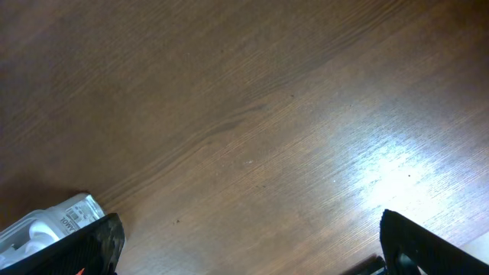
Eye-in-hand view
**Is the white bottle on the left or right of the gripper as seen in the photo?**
left

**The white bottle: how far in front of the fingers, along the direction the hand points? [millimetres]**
approximately 157 millimetres

